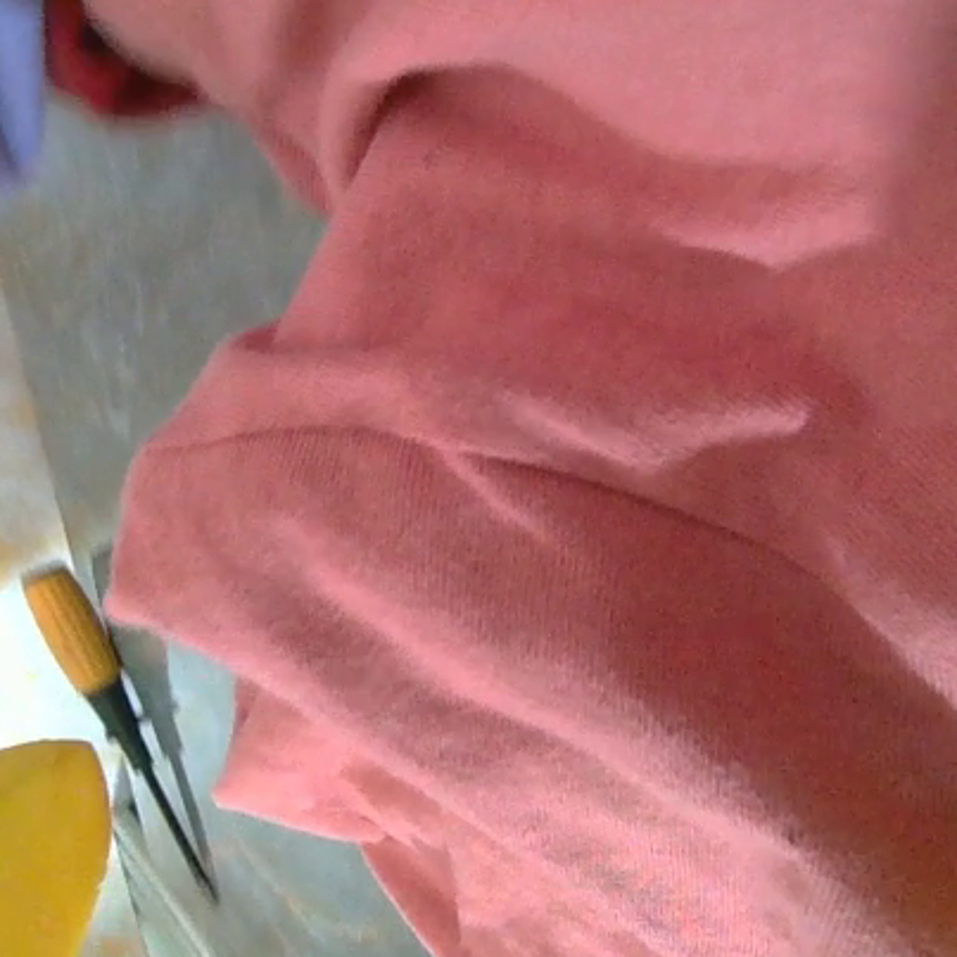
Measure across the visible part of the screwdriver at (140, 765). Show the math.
Real span ≈ 15.6 cm
Edge pixels: (43, 570), (200, 884)
Apparent span = √((200 − 43)² + (884 − 570)²) = 351 px
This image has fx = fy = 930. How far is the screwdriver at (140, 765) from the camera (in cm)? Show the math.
Distance from the camera = focal length × real span ÷ apparent span = 930 × 15.6 ÷ 351 = 41.3 cm
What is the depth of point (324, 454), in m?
0.111
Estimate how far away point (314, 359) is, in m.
0.110
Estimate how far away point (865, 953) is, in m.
0.097
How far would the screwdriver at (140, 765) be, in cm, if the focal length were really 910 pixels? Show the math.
Distance from the camera = focal length × real span ÷ apparent span = 910 × 15.6 ÷ 351 = 40.4 cm
